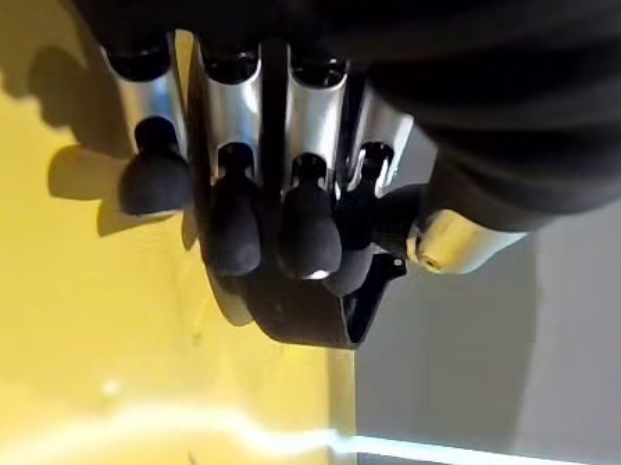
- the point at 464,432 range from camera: 802 millimetres
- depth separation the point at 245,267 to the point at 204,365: 74 millimetres
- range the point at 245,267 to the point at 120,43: 54 millimetres
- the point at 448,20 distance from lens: 53 millimetres
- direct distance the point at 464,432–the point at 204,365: 772 millimetres
